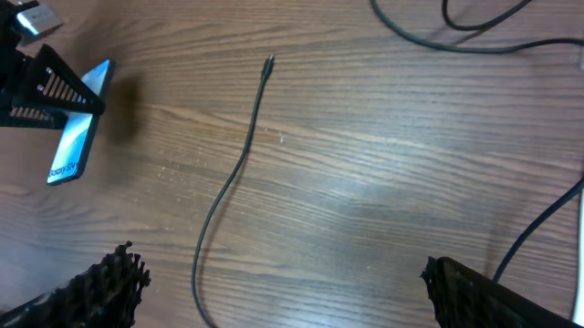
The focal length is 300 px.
- gap fingertips the phone at (71,155): 0.337 meters
